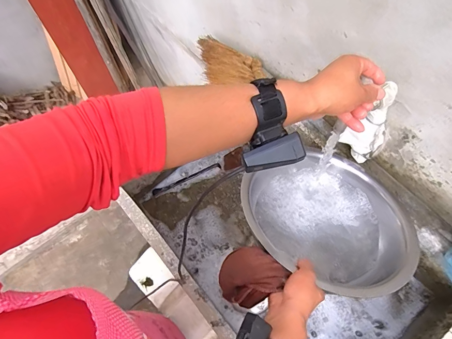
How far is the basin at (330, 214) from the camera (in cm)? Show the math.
Edges: (261, 170), (398, 290)
Actual span ~ 36.5 cm
Span in pixels = sqrt((398 - 261)**2 + (290 - 170)**2) = 182 px
Focal length ~ 320 px
Distance from the camera = focal length * actual span / span in pixels = 320 * 36.5 / 182 = 64.2 cm
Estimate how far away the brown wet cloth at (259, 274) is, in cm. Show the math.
Edges: (234, 250), (281, 290)
Actual span ~ 9.8 cm
Span in pixels = sqrt((281 - 234)**2 + (290 - 250)**2) = 62 px
Distance from the camera = focal length * actual span / span in pixels = 320 * 9.8 / 62 = 50.6 cm
